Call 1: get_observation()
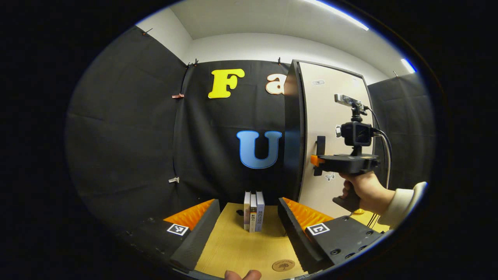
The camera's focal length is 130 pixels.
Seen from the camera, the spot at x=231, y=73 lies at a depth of 861 millimeters.
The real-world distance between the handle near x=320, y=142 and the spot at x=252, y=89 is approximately 718 millimeters.
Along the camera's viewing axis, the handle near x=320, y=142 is 352 millimeters out.
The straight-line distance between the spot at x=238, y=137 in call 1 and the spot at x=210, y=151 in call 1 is 241 millimeters.
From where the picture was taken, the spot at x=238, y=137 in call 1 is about 878 millimeters away.
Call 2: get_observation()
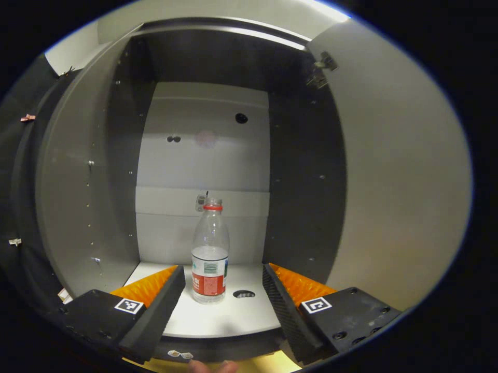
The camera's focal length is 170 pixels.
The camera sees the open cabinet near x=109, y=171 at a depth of 211 millimeters.
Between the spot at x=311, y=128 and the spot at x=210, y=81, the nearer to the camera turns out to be the spot at x=311, y=128.
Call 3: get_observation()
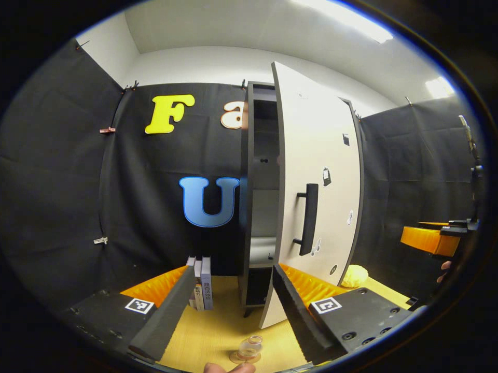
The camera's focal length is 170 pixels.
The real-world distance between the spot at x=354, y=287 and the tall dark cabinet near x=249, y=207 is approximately 805 millimeters.
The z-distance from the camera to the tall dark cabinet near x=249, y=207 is 426 millimeters.
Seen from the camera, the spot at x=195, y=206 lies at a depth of 841 millimeters.
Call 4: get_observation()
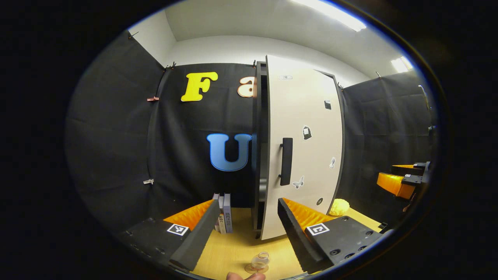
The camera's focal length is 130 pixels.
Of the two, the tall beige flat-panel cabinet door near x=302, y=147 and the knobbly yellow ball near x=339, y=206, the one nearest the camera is the tall beige flat-panel cabinet door.
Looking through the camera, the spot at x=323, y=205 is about 417 millimeters away.
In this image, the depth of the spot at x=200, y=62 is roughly 851 millimeters.
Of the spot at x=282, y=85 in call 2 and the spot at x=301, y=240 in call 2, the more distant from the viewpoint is the spot at x=282, y=85 in call 2.
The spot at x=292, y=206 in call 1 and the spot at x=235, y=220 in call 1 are 745 millimeters apart.
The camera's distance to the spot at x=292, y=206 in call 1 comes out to 119 millimeters.
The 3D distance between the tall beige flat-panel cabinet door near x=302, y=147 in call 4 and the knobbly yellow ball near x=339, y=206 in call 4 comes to 680 millimeters.
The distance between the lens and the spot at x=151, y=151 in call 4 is 733 millimeters.
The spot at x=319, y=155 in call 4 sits 393 millimeters from the camera.
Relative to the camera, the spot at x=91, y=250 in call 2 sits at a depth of 136 millimeters.
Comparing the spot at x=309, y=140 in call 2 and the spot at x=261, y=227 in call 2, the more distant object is the spot at x=261, y=227 in call 2.
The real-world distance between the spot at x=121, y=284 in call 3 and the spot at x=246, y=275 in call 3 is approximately 933 millimeters.
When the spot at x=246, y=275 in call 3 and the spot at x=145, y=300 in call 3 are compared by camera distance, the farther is the spot at x=246, y=275 in call 3.
